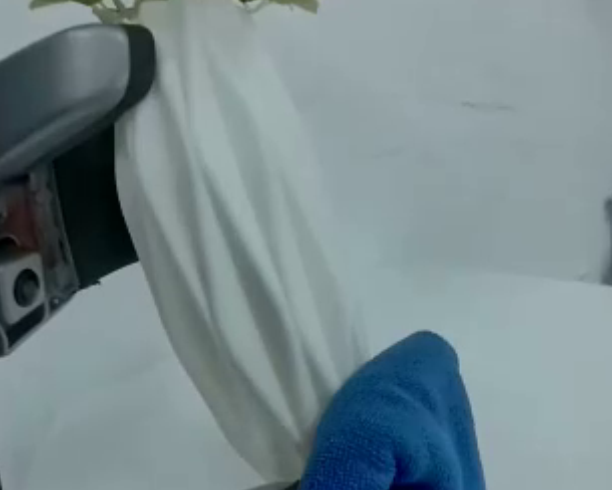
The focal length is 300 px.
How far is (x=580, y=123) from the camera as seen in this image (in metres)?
1.031

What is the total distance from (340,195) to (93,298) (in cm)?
41.9

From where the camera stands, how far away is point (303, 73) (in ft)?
1.729

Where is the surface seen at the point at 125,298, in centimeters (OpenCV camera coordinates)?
(-25.6, 6.3, 40.2)

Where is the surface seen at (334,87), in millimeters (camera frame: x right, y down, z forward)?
(45, -287, 549)

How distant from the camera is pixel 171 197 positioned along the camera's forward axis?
10.1cm

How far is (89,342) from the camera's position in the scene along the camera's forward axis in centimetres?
37.5

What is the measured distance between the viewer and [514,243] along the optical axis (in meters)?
0.790

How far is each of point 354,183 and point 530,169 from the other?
2.222 feet

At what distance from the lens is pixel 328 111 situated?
0.543m

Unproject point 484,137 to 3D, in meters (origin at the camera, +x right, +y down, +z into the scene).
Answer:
(0.448, -0.302, 0.723)

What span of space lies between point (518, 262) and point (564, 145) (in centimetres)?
58.5

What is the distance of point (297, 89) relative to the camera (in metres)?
0.522

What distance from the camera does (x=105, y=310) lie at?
1.279 ft

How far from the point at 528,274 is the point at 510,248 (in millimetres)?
158

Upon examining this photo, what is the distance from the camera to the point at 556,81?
0.932 m

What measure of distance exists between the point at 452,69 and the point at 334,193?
0.476m

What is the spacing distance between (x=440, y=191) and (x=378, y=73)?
279 mm
